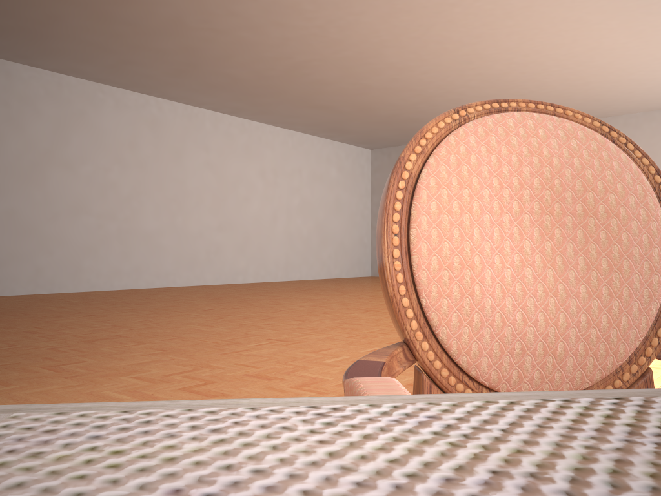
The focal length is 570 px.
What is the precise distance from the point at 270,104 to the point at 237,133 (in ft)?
5.08

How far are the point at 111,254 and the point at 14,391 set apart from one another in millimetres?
8656

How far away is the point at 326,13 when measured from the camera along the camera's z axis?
7.80m

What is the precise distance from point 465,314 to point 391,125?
14.5m

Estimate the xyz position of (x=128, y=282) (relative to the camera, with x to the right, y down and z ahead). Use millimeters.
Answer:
(-4069, 554, 11508)

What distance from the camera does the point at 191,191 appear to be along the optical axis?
12703 millimetres

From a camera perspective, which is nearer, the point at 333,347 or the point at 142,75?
the point at 333,347

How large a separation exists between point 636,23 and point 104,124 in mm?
9256

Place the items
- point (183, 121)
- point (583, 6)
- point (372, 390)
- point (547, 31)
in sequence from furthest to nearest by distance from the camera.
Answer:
point (183, 121) → point (547, 31) → point (583, 6) → point (372, 390)

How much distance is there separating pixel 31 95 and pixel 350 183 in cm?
930

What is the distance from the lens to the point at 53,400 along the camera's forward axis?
2.82 metres

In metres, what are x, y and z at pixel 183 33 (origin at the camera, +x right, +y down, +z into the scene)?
(-2.19, -3.30, 8.54)

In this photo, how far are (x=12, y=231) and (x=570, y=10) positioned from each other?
9386 millimetres

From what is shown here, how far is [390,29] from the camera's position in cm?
836

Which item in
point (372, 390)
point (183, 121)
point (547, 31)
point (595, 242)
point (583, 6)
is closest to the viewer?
point (372, 390)

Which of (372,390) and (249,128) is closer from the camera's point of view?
(372,390)

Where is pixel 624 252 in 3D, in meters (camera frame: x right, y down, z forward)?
(0.35, 0.00, 0.68)

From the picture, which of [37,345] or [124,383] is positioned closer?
[124,383]

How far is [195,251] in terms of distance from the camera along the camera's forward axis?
42.0 ft

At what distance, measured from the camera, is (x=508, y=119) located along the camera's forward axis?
2.37ft

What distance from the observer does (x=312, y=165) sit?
15.9 m

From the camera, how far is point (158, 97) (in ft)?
39.5

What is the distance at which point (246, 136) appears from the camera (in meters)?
14.0
